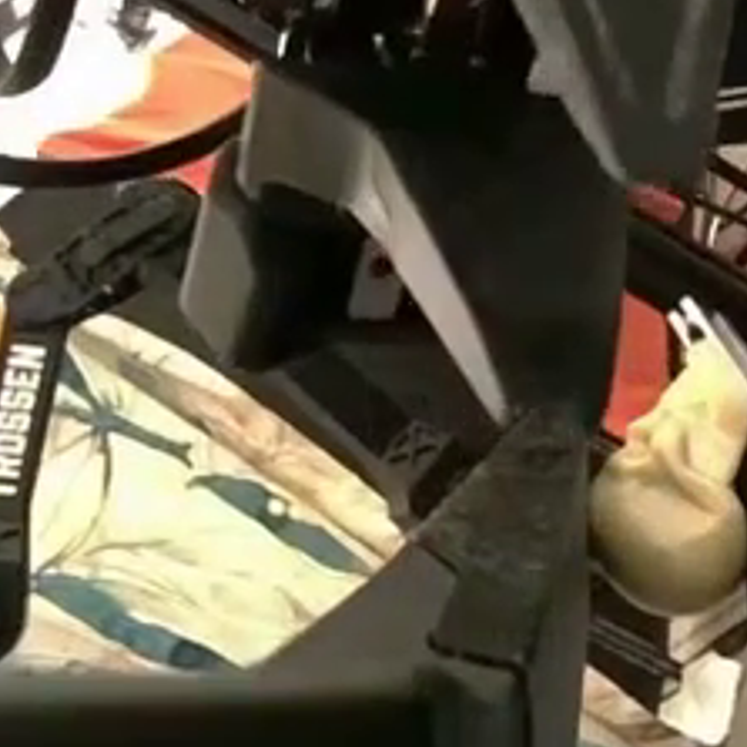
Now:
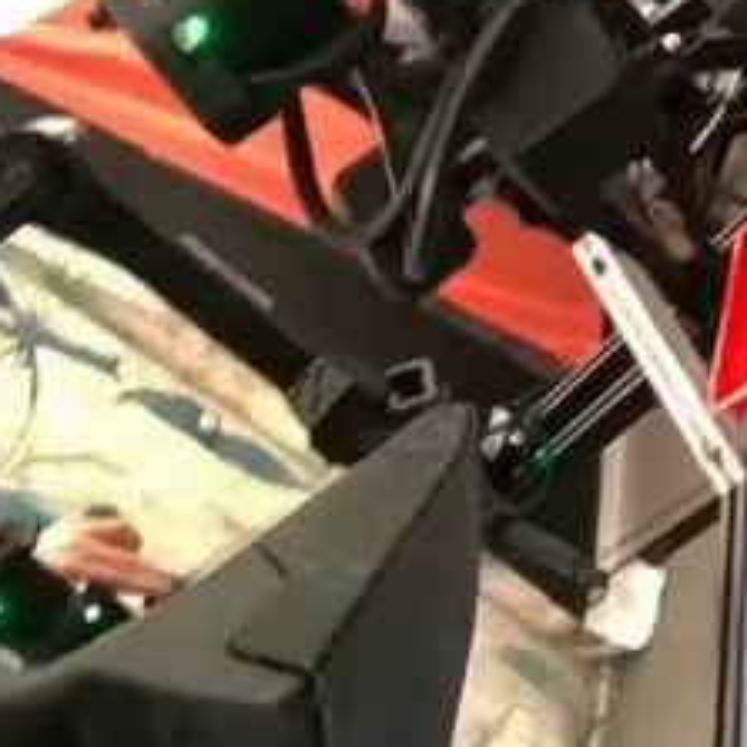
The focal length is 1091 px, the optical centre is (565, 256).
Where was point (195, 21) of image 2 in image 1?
moved
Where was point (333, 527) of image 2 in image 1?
on the gripper
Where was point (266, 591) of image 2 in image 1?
on the gripper
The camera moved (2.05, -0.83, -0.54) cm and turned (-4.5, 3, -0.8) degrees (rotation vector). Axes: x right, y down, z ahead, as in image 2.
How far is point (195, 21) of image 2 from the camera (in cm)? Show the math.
In image 1: it moved, so can't triangulate
Estimated depth ≈ 34.3 cm
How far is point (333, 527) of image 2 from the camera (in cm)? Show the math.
In image 1: it moves with the camera, so can't triangulate
Estimated depth ≈ 7.3 cm
